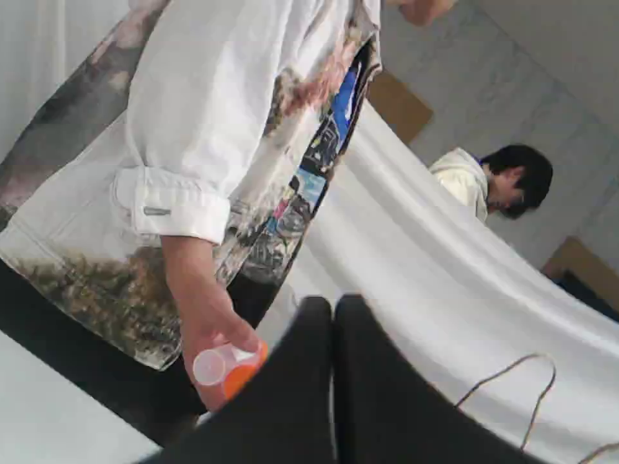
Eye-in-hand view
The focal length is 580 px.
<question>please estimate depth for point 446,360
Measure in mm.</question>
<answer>Seen from the camera, point 446,360 lies at a depth of 1004 millimeters.</answer>
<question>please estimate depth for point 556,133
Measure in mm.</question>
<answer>Seen from the camera, point 556,133 lies at a depth of 4043 millimeters.</answer>
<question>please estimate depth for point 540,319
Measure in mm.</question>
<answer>Seen from the camera, point 540,319 lies at a depth of 1041 millimeters.</answer>
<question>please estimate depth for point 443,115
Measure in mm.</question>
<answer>Seen from the camera, point 443,115 lies at a depth of 3926 millimeters.</answer>
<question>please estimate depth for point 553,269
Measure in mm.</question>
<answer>Seen from the camera, point 553,269 lies at a depth of 4106 millimeters.</answer>
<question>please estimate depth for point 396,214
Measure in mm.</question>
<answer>Seen from the camera, point 396,214 lies at a depth of 991 millimeters.</answer>
